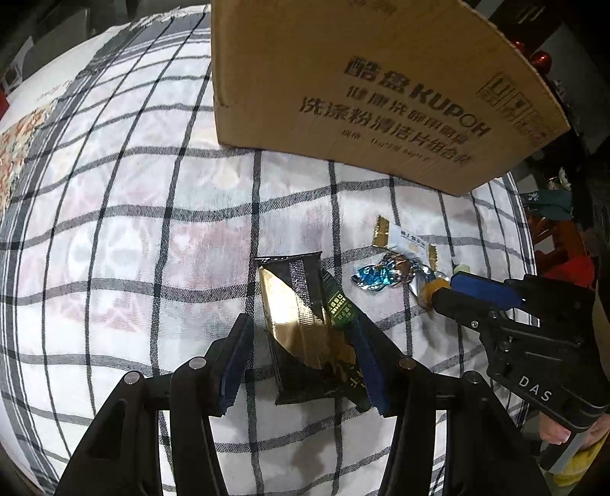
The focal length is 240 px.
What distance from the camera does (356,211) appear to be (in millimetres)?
166

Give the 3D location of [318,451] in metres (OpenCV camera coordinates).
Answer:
(0.011, 0.131, 0.121)

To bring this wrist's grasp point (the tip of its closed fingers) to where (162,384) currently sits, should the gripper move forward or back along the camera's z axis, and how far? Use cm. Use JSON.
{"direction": "back", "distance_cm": 6.3}

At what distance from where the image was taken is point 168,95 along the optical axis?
15.7cm

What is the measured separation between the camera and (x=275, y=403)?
0.407ft

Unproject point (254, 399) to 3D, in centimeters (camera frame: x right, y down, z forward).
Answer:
(-2.9, 8.5, 12.2)

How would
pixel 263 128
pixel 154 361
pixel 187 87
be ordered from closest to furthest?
pixel 154 361 → pixel 263 128 → pixel 187 87

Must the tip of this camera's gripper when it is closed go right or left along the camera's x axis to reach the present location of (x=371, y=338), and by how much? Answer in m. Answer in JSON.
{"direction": "right", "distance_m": 0.030}

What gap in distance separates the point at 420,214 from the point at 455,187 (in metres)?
0.051

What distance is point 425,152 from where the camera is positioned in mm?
140

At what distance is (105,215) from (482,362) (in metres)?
0.352

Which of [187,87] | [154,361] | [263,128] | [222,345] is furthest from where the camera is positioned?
[187,87]

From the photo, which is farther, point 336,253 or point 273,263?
point 336,253

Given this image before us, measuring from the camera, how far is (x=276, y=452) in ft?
0.379

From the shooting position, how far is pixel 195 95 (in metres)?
0.162

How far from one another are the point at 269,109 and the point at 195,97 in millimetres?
110

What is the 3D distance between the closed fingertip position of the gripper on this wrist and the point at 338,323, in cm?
2.2

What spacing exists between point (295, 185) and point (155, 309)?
4.92 inches

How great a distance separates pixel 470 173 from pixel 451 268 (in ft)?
0.279

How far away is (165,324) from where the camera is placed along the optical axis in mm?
121

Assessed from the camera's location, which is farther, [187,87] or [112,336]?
[187,87]

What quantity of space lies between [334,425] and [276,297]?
9.8cm

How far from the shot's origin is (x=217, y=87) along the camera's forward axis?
98 mm

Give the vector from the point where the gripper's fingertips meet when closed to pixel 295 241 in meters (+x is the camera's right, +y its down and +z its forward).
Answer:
(-0.004, -0.046, 0.020)

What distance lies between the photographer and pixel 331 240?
6.14 inches

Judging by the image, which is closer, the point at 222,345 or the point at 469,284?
the point at 222,345

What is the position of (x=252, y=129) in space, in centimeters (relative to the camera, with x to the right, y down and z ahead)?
(-3.2, -8.5, 13.4)
